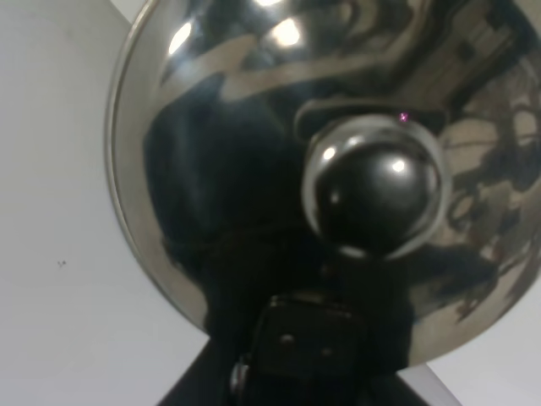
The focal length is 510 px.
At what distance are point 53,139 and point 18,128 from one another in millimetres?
22

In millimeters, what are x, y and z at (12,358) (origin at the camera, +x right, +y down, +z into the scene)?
(-165, 95, 324)

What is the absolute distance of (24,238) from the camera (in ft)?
1.081

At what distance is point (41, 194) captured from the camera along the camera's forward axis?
33.4 cm

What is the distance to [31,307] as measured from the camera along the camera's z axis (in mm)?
329

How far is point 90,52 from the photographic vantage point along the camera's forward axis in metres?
0.335

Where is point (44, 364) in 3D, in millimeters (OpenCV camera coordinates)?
(-147, 100, 330)

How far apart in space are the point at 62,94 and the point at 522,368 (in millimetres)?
335

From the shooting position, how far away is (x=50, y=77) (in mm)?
337

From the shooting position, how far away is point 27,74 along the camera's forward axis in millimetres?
335

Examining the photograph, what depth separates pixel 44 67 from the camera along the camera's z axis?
33.6 cm

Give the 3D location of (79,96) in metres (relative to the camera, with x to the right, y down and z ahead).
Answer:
(-0.129, -0.072, 0.340)

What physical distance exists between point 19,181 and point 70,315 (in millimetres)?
92

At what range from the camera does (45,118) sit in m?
0.337

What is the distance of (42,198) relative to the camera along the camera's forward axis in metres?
0.334

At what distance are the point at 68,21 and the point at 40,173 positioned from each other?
0.324ft
